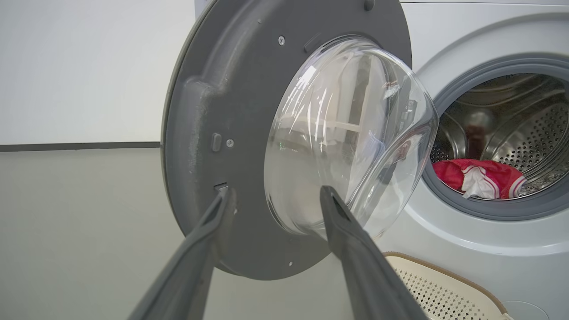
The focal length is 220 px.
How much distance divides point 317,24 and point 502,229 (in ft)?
1.820

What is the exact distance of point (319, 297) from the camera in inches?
21.93

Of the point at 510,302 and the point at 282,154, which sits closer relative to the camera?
the point at 282,154

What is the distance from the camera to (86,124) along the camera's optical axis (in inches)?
48.38

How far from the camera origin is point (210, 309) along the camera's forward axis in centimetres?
51.7

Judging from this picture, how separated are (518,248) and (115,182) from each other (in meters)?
1.423

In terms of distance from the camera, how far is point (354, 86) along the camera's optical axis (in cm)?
21.4

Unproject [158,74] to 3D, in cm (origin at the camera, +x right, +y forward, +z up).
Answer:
(-71.4, 121.4, 46.0)

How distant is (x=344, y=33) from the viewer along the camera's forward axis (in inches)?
8.68

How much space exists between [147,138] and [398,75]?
1495 millimetres

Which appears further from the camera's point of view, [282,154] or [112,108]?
[112,108]

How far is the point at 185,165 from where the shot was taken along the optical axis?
15.7cm

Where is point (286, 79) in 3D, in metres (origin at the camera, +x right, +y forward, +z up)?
(0.002, 0.192, 0.066)

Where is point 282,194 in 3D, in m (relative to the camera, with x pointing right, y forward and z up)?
(-0.001, 0.218, -0.041)

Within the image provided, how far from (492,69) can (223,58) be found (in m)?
0.464

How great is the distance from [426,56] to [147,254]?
34.71 inches

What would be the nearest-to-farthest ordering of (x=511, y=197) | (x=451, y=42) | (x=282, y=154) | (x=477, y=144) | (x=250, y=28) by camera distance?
(x=250, y=28) → (x=282, y=154) → (x=451, y=42) → (x=511, y=197) → (x=477, y=144)

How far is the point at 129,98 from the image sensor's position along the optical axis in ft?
4.102

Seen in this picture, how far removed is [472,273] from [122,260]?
3.030 ft

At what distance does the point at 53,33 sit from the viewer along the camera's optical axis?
1.011 metres

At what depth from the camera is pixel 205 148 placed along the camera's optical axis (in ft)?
0.520

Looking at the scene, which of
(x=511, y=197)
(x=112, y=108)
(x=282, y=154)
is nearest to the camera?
(x=282, y=154)
